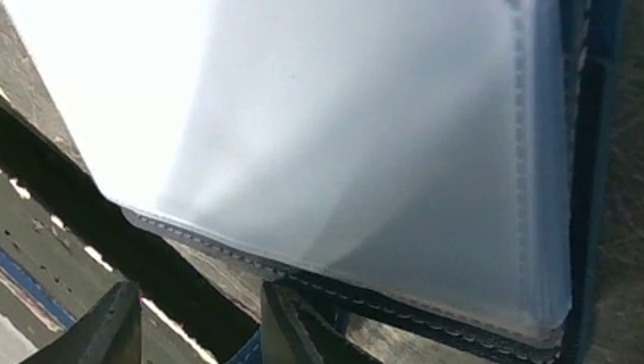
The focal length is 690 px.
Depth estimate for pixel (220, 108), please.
~4.2 inches
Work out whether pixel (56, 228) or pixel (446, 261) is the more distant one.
Pixel (56, 228)
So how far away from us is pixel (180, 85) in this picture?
~4.3 inches
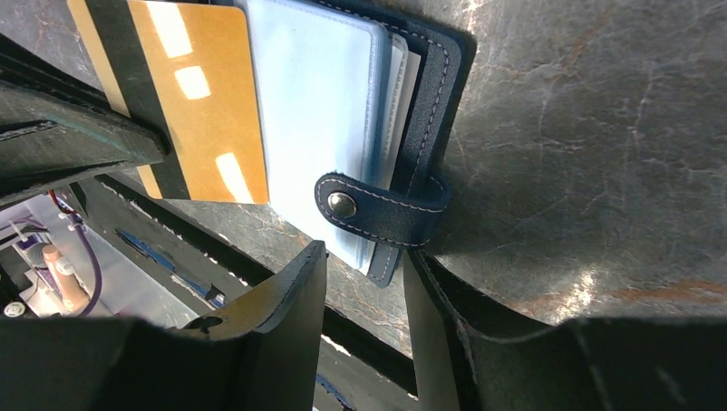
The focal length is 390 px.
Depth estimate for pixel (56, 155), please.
~5.9 inches
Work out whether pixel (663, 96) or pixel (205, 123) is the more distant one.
Pixel (205, 123)
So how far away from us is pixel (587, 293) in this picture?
~4.6 inches
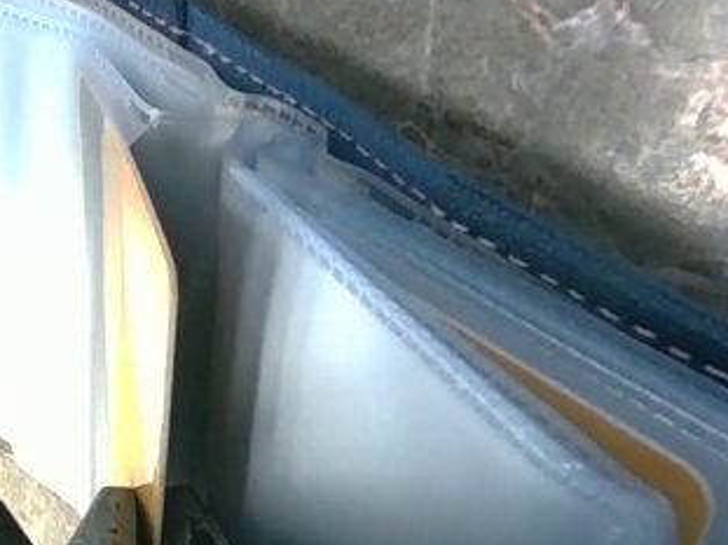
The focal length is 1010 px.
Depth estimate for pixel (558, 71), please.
~3.7 inches
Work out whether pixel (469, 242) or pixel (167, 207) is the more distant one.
Pixel (167, 207)
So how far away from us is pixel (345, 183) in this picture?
~4.4 inches
